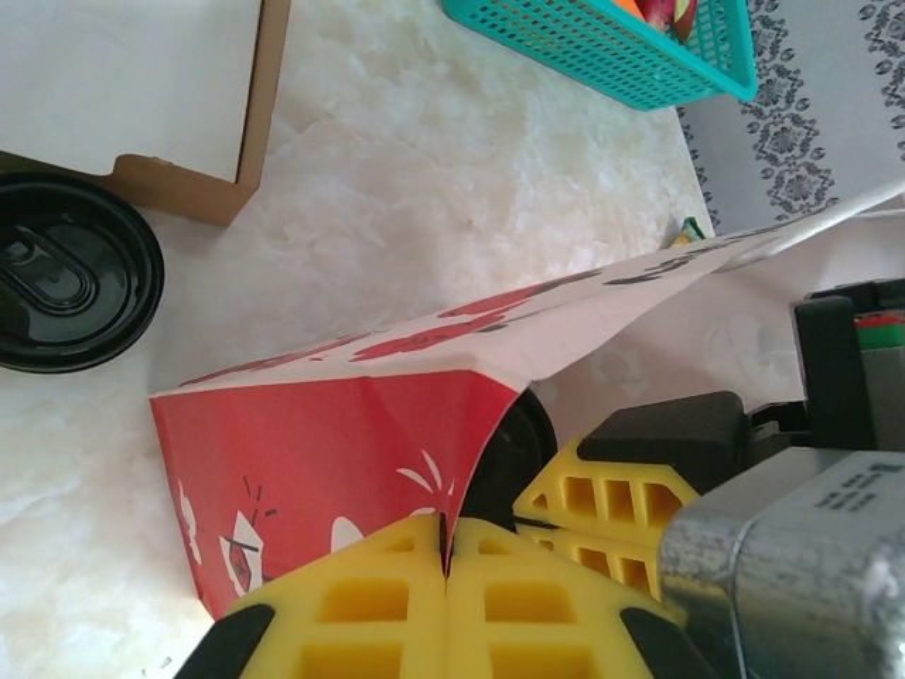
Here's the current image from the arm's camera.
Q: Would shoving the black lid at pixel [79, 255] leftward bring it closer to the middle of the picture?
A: no
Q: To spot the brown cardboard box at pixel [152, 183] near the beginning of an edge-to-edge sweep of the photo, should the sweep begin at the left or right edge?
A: left
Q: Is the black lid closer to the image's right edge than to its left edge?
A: no
